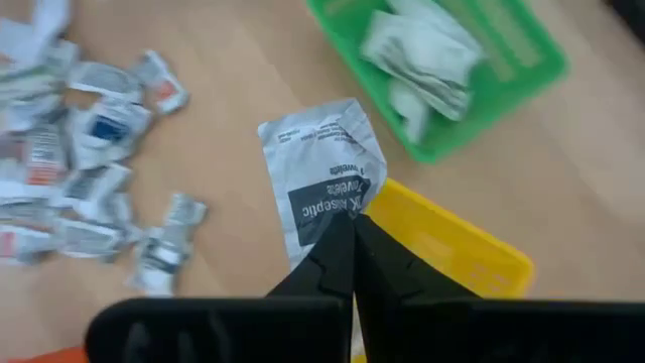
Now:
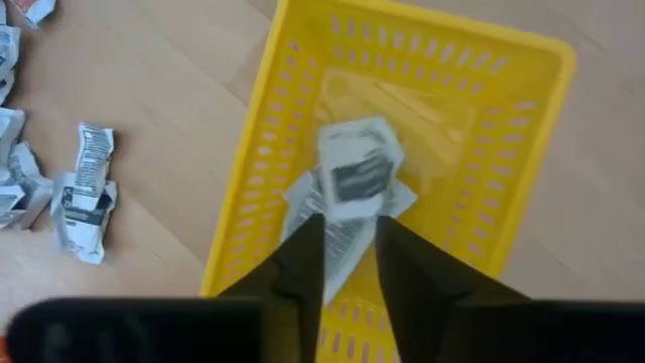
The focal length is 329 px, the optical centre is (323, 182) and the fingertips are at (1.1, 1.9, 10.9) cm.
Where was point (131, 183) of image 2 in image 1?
[202, 245]
